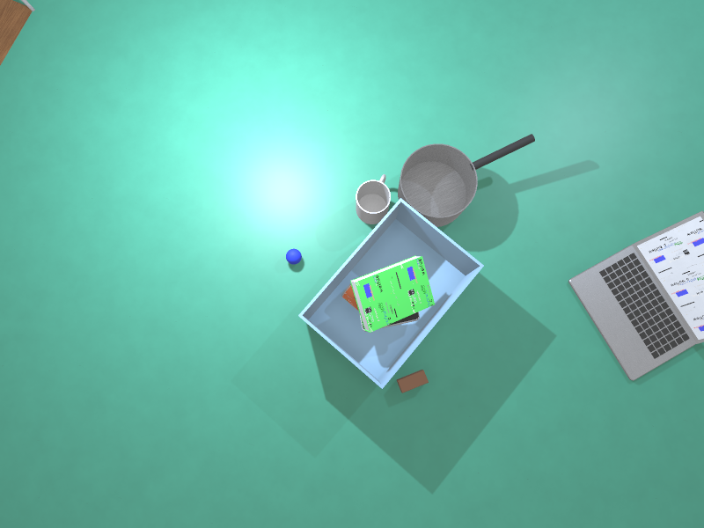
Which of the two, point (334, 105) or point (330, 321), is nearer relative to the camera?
point (330, 321)

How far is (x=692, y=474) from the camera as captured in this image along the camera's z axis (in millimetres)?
1297

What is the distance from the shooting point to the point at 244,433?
4.344 ft

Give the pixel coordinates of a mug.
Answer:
(372,201)

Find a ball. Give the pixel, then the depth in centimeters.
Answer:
[293, 256], 135.8 centimeters

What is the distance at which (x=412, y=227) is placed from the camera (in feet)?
4.480

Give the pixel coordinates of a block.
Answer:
[412,381]

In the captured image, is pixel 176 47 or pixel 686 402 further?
pixel 176 47

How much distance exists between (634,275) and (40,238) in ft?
5.368

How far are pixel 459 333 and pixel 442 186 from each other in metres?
0.413

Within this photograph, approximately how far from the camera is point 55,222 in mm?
1423

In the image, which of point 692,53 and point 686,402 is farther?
point 692,53

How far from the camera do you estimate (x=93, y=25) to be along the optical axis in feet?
4.996

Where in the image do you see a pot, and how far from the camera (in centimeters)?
(444, 179), 142.9 centimeters

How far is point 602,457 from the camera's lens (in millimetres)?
1306

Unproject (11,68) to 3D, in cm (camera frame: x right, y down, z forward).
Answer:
(-100.5, -57.9, 150.2)

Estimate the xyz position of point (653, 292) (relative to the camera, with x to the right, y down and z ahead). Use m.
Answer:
(0.808, 0.077, 1.362)

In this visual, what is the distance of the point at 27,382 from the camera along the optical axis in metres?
1.351

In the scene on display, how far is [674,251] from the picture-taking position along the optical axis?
1.312 metres

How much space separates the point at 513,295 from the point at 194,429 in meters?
0.917

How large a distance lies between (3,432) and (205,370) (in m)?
0.547
